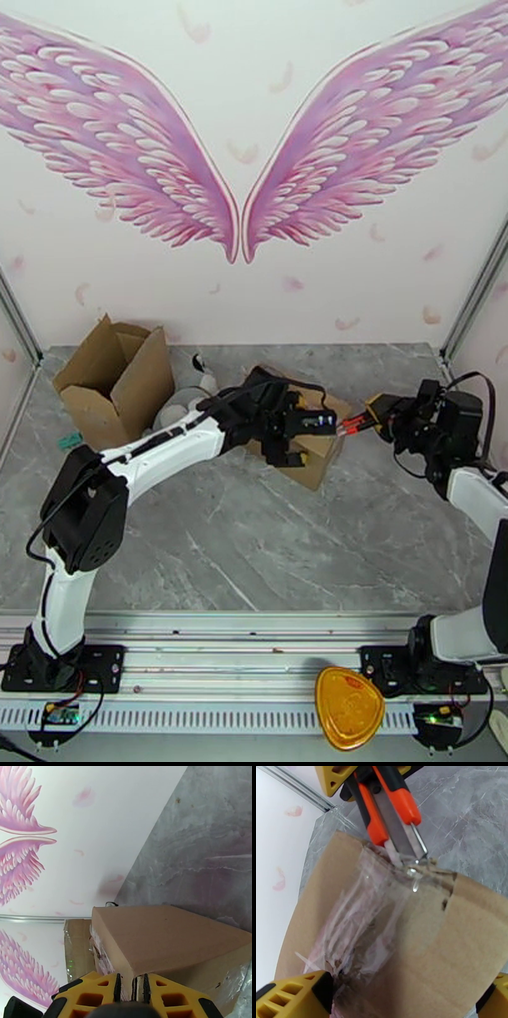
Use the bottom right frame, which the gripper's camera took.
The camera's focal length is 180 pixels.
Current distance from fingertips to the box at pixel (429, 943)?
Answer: It's 3.9 centimeters.
